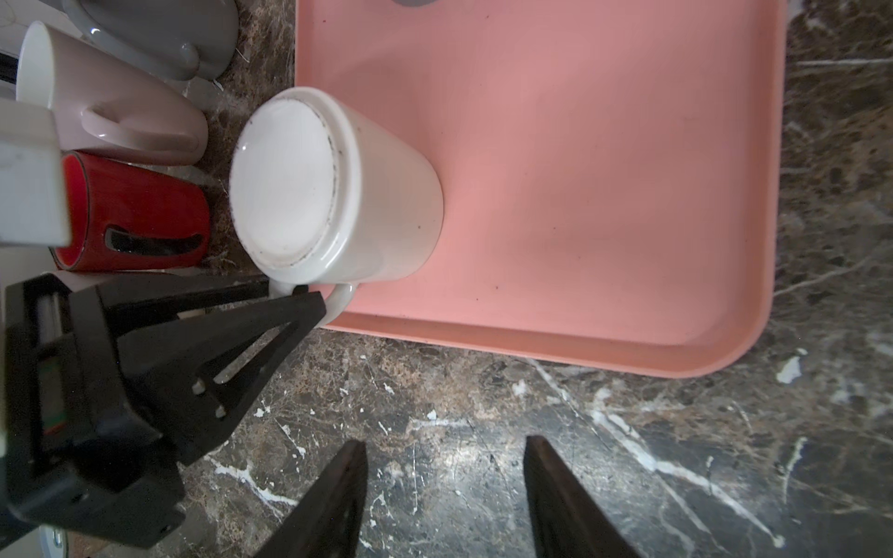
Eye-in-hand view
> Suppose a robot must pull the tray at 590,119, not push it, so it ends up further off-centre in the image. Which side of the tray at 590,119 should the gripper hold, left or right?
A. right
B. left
A
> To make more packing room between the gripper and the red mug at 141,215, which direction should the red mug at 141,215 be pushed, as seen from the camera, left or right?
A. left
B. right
A
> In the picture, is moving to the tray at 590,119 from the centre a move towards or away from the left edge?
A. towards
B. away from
B
